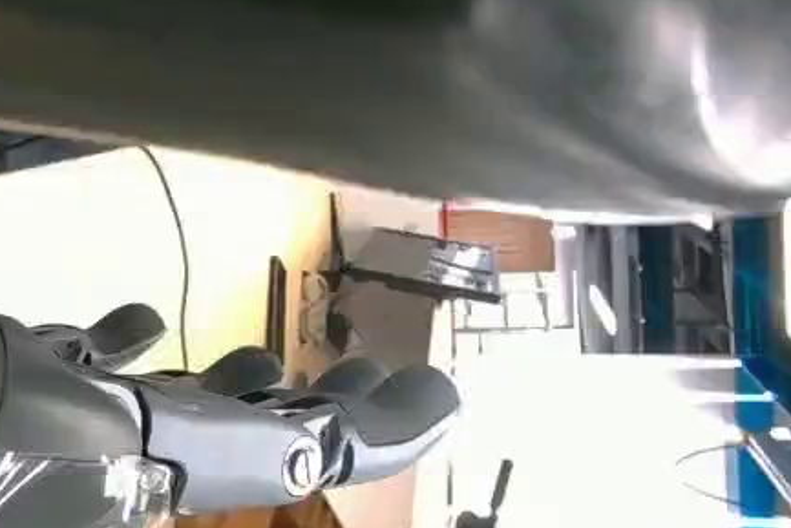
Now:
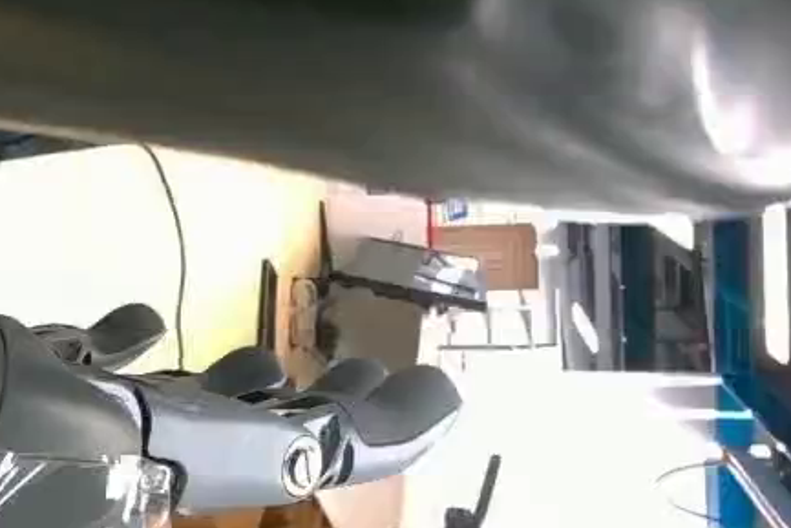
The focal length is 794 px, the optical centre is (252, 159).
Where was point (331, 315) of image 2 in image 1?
[343, 308]
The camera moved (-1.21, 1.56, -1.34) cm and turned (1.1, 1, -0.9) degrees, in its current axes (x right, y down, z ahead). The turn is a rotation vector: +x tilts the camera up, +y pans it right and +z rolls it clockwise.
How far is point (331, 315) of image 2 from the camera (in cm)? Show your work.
Same point in image 1: (343, 308)
Lens distortion: small
Without the rotation = (343, 308) rotated by (-1.1, -1, 0.9) degrees = (327, 325)
Shift in y = 325 − 315 = 10 px
Pixels from centre = 325 − 159 = 166 px
Depth = (focal length × move down − pixels from centre × move ahead) / shift = (794 × 1.56 − 166 × (-1.34)) / 10 = (1238.64 − (-222.44)) / 10 = 1461.08 / 10 = 146.1 cm
